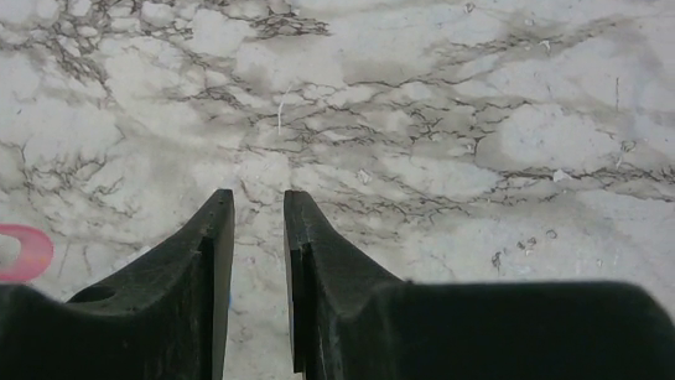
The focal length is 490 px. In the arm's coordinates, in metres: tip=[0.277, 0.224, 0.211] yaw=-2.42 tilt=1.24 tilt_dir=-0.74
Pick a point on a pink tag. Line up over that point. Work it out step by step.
Pink tag: pixel (32, 261)
Going straight down, the gripper lands at: (363, 260)
Gap right in the picture ≈ -0.278 m
Gap up in the picture ≈ 0.011 m
Picture right, in the arm's axes = (cos(yaw), sin(yaw)) = (cos(-2.42), sin(-2.42)) = (-0.751, -0.661)
Picture up, in the arm's axes = (-sin(yaw), cos(yaw)) = (0.661, -0.751)
Move = gap right * picture right + gap up * picture up = -0.278 * (-0.751, -0.661) + 0.011 * (0.661, -0.751) = (0.216, 0.175) m
New position = tip + move = (0.277, 0.224) + (0.216, 0.175) = (0.493, 0.399) m
Distance to move = sqrt(0.216^2 + 0.175^2) = 0.278 m
Lined up before moving (within 0.02 m)? 0.278 >= 0.02, so no
